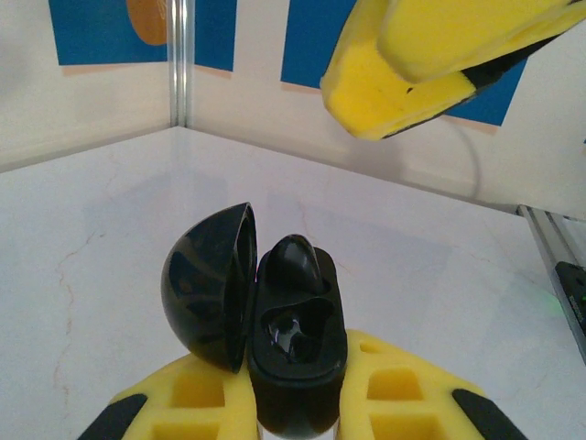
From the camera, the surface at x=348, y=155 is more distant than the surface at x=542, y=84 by 16.1cm.
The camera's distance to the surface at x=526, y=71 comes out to 56.8cm.
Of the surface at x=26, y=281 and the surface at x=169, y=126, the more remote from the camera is the surface at x=169, y=126.
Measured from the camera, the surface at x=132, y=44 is 66.5cm away.
